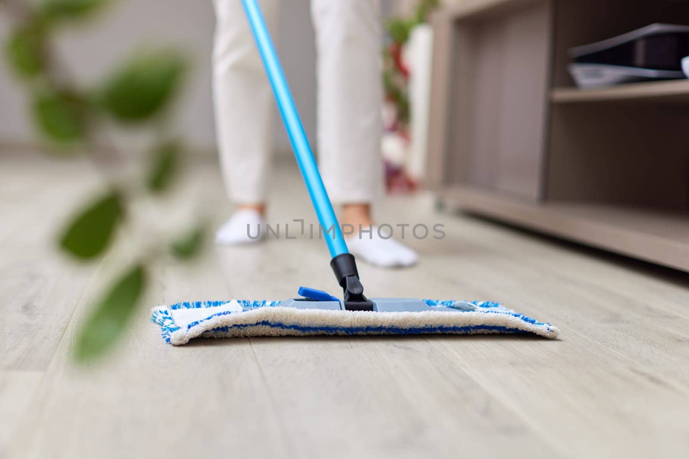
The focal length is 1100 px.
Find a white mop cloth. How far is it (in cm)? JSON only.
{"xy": [337, 322], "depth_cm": 117.9}
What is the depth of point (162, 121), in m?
0.56
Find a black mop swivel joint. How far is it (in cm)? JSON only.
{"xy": [350, 283], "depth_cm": 124.4}
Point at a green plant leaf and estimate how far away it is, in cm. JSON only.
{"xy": [111, 315], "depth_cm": 57.1}
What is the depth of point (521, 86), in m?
2.06
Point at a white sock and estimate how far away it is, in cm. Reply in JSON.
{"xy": [381, 251], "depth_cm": 164.2}
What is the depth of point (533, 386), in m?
1.08
